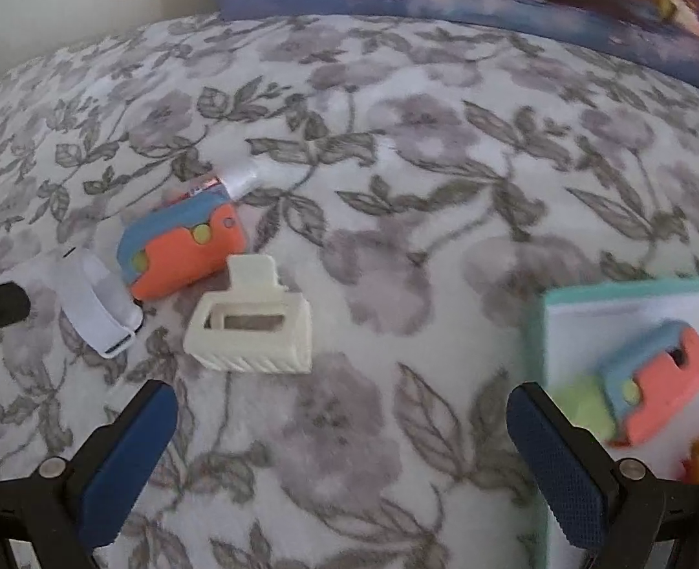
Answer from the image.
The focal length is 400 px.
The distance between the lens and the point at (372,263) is 0.201m.
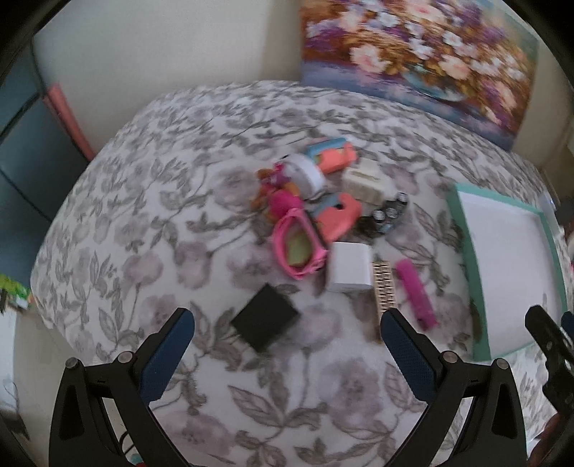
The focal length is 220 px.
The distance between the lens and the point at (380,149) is 0.298m.
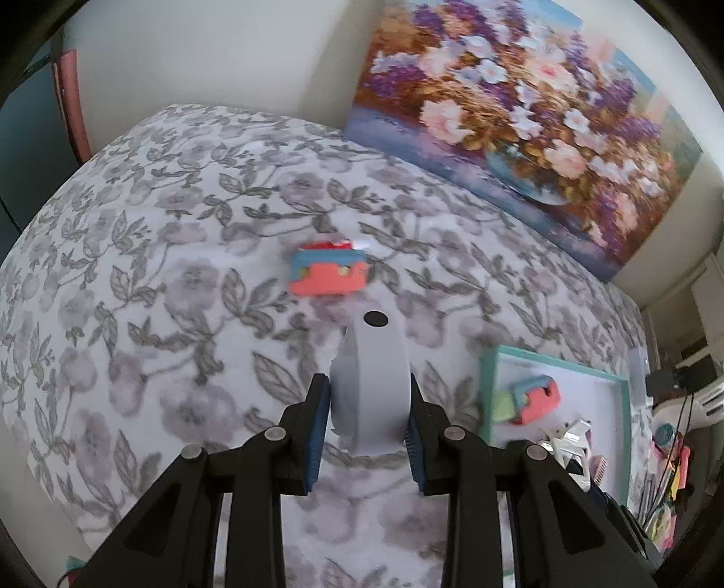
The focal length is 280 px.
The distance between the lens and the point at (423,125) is 0.355m.
